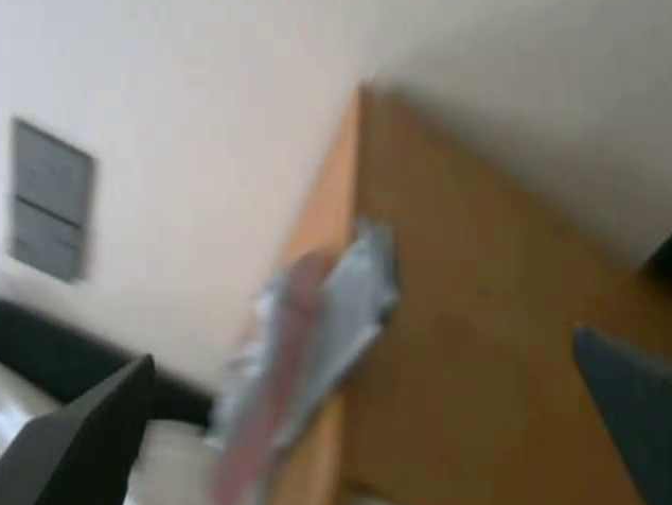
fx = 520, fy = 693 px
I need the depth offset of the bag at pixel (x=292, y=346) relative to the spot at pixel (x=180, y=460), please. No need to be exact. -416 mm
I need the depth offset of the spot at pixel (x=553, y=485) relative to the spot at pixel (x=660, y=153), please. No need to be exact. -181 mm
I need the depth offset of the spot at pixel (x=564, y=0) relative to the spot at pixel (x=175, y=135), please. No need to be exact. -97 mm
